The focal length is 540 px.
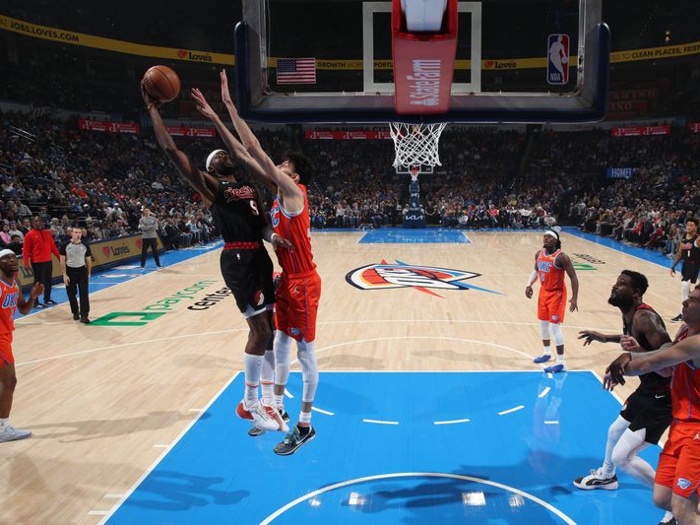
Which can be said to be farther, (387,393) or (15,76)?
(15,76)

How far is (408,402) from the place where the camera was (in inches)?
231

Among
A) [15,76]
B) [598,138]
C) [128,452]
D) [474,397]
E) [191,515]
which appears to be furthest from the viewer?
[598,138]

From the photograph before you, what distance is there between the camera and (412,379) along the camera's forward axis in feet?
21.6

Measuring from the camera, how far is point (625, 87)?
32.2 meters

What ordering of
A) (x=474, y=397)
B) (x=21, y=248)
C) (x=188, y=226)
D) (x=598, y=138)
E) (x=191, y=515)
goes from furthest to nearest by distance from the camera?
(x=598, y=138), (x=188, y=226), (x=21, y=248), (x=474, y=397), (x=191, y=515)

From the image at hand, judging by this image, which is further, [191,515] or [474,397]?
[474,397]

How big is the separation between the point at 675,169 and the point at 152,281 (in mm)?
26569

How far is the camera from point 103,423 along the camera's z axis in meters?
5.54

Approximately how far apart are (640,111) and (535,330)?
2897cm

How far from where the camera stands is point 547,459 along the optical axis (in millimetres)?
4553

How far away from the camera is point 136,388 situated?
6.48 m

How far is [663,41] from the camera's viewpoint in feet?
96.0

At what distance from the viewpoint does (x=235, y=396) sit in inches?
239

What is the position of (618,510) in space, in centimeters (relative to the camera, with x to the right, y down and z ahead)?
(193, 178, 383)

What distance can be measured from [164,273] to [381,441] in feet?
36.0

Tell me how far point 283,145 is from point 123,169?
985 centimetres

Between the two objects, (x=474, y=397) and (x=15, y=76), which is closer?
(x=474, y=397)

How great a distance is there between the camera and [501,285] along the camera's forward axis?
41.0ft

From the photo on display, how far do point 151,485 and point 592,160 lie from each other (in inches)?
1307

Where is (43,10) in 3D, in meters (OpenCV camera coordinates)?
(-15.70, -12.94, 28.33)

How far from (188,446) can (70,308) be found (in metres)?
6.92

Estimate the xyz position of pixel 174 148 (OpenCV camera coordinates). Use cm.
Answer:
(-115, -75, 361)
